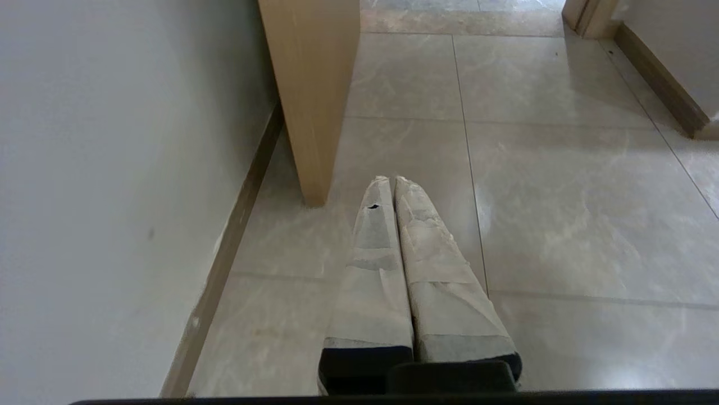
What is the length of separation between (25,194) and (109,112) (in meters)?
0.16

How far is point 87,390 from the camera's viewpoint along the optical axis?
46.6 centimetres

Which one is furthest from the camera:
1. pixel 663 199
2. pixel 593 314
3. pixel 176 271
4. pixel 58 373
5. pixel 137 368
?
pixel 663 199

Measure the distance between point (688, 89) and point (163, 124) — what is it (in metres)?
1.48

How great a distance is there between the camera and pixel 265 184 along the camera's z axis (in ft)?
3.41

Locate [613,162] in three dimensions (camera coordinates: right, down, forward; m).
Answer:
(0.740, -0.135, 1.061)

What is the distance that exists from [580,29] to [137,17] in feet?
5.51

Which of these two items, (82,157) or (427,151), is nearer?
(82,157)

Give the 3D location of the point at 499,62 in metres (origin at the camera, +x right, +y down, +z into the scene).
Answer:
(0.551, -0.575, 1.431)

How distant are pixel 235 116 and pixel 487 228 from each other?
2.227 feet

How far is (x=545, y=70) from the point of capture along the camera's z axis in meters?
1.38

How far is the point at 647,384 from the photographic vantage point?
2.227 ft

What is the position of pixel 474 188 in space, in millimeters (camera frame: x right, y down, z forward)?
(319, -56, 1010)

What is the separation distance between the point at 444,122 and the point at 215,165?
739 mm

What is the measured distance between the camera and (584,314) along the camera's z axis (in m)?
0.78

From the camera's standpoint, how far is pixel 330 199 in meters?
1.00

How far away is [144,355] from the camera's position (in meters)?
0.58

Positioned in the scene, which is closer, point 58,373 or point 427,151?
point 58,373

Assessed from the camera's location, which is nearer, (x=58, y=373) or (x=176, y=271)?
(x=58, y=373)

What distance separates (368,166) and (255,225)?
36.0 centimetres

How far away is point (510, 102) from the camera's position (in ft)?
4.14

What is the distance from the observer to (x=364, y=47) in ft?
5.02

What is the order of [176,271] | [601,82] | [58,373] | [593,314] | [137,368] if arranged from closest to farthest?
[58,373], [137,368], [176,271], [593,314], [601,82]
